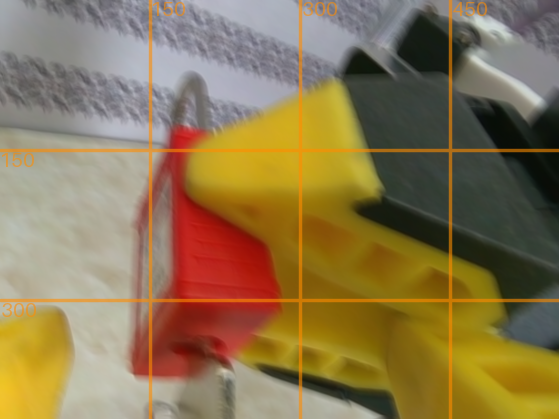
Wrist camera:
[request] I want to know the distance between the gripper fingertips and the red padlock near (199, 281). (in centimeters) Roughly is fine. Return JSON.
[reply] {"answer_cm": 2}
